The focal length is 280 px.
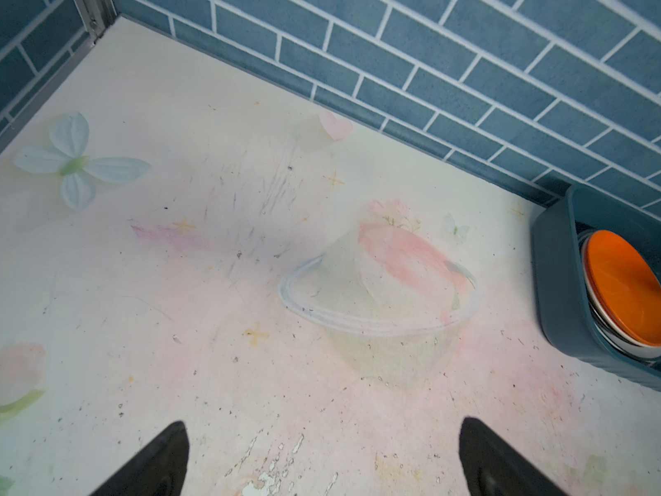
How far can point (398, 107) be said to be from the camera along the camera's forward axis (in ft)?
1.470

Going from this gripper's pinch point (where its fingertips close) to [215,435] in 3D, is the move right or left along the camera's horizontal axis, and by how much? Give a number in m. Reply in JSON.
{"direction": "left", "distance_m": 0.100}

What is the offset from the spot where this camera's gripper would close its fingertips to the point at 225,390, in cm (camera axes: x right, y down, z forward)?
(-9.6, 6.8, 16.1)

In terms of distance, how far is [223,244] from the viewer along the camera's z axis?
308mm

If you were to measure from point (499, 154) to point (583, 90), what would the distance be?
0.115 meters

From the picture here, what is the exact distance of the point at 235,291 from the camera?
0.291 meters

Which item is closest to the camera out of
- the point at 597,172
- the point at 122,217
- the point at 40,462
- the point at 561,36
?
the point at 40,462

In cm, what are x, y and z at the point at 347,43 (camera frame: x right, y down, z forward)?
(2.1, -25.1, 39.1)

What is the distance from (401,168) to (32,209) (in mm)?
442

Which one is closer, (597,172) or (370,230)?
(370,230)

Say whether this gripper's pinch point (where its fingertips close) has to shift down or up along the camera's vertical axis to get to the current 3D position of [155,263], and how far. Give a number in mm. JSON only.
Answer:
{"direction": "up", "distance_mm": 42}

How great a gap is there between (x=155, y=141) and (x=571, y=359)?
24.21 inches

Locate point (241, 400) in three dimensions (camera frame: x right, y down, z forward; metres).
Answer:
(-0.084, 0.135, 0.251)

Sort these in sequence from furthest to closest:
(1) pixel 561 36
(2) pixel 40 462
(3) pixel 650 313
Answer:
(3) pixel 650 313
(1) pixel 561 36
(2) pixel 40 462

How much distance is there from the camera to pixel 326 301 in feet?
1.040

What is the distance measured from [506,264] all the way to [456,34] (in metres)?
0.295

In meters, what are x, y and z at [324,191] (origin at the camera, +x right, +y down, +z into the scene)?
(-0.010, -0.067, 0.378)

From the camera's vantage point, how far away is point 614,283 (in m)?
0.402

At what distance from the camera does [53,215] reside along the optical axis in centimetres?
27.0

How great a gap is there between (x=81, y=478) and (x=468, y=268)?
46.3 centimetres

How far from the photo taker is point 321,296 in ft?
1.041

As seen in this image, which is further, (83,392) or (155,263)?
(155,263)

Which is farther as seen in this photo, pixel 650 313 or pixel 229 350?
pixel 650 313

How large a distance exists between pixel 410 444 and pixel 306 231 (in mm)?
250

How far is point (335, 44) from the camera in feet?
1.296

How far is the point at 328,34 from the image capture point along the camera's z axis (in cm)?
38.7

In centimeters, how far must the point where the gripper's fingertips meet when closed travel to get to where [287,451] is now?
20.0
